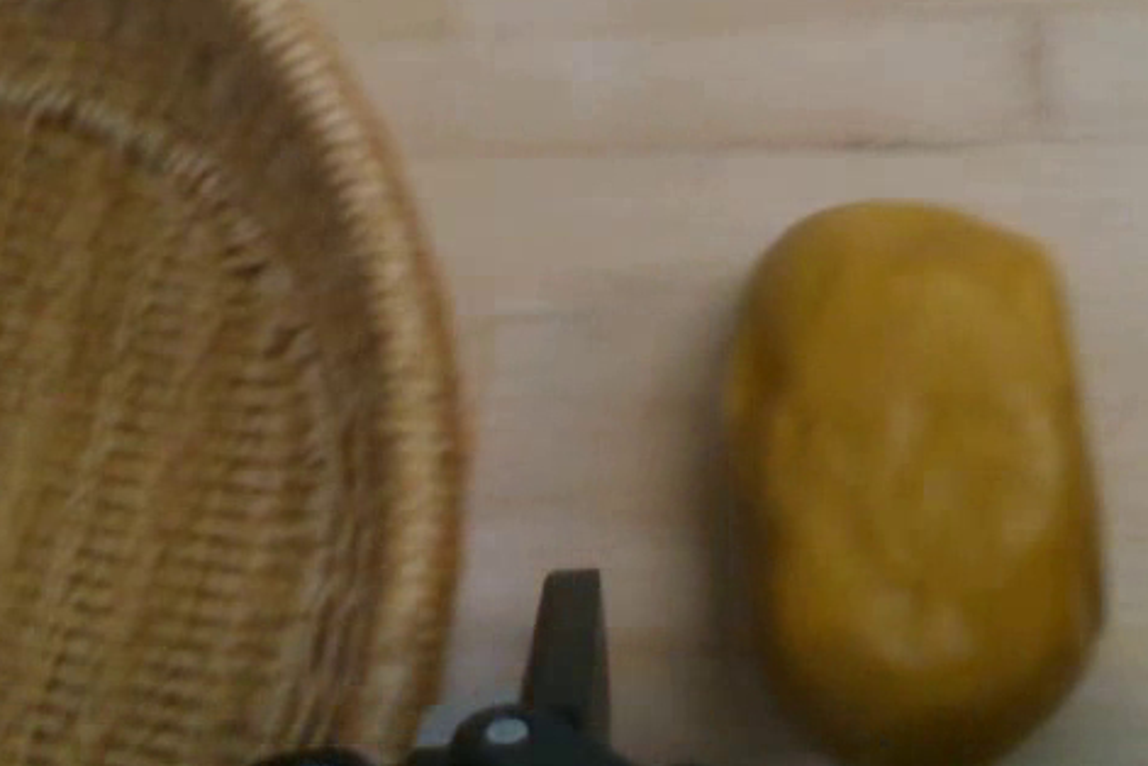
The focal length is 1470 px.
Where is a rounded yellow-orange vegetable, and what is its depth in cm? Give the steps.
Position in the image: (915, 484)
Opposite edges: (747, 518), (1093, 459)
Apparent span = √((1093 - 747)² + (518 - 459)²) = 351 px
True span ≈ 5.2 cm
Depth = focal length · true span / apparent span = 1470 · 5.2 / 351 = 21.8 cm
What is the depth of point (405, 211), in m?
0.21
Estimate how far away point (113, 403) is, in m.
0.28
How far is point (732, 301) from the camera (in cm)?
27.2
